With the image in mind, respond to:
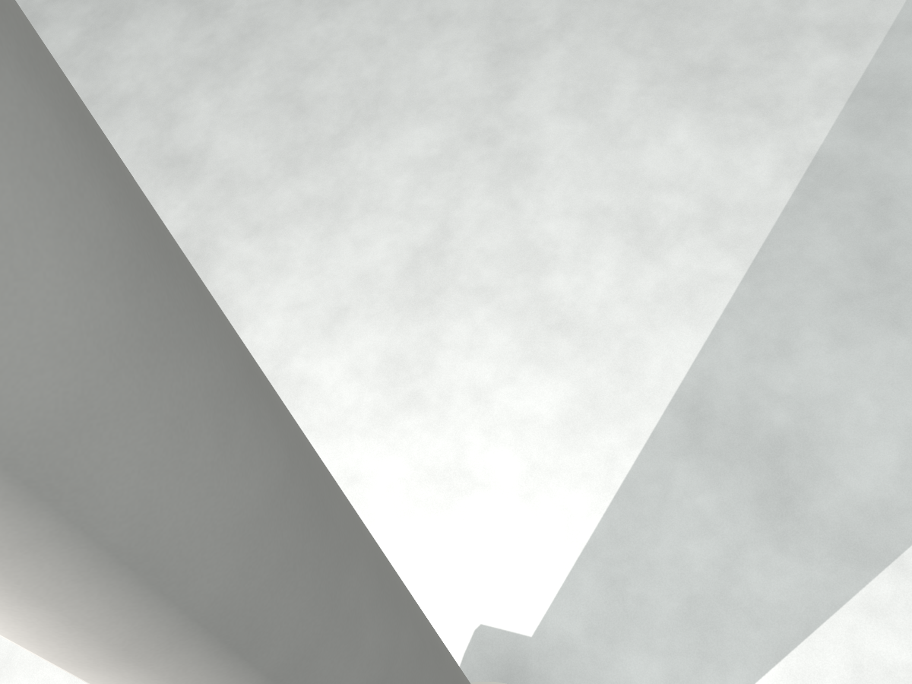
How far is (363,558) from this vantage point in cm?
21.4

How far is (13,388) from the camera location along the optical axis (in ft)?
0.363

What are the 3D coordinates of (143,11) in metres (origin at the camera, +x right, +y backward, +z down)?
(-0.295, -0.889, -0.313)

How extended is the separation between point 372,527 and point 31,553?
482 millimetres

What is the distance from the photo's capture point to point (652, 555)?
1.812ft

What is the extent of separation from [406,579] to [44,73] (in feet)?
1.650

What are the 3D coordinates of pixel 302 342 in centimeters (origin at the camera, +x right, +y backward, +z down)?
(-11.1, -67.9, 0.0)

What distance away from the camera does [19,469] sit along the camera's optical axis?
117 millimetres

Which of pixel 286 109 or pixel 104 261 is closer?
pixel 104 261

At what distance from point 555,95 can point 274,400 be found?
1.945 ft

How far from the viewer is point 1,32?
0.103 m

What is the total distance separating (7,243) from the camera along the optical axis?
10.3 cm

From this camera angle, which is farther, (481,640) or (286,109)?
(286,109)

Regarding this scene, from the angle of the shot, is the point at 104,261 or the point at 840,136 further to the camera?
the point at 840,136

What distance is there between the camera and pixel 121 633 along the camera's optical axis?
6.04 inches

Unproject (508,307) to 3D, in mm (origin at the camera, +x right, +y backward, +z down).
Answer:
(36, -650, -24)

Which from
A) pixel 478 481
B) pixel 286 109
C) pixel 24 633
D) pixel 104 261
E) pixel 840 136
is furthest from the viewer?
pixel 286 109

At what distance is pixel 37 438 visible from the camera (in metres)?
0.116

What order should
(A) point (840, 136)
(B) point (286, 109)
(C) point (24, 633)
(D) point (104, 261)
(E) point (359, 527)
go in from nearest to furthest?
(D) point (104, 261), (C) point (24, 633), (E) point (359, 527), (A) point (840, 136), (B) point (286, 109)

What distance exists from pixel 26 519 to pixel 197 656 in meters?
0.057

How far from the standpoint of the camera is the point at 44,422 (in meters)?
0.116

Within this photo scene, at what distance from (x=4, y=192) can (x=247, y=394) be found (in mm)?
63

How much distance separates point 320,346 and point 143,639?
1.705 feet
